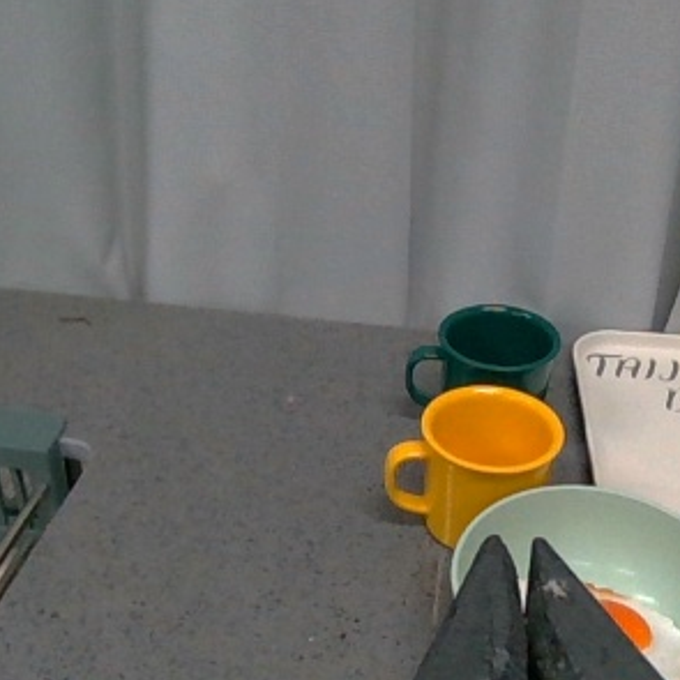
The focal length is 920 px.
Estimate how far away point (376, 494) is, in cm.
55.0
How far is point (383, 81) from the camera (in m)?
0.62
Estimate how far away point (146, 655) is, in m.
0.44
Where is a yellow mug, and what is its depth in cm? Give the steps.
Position in the image: (494, 439)
Edges: (417, 513), (533, 397)
Apparent size = sqrt((533 - 417)**2 + (513 - 397)**2) = 164 px
True size ~ 9.1 cm
Distance = focal length * true size / apparent size = 920 * 9.1 / 164 = 51.0 cm
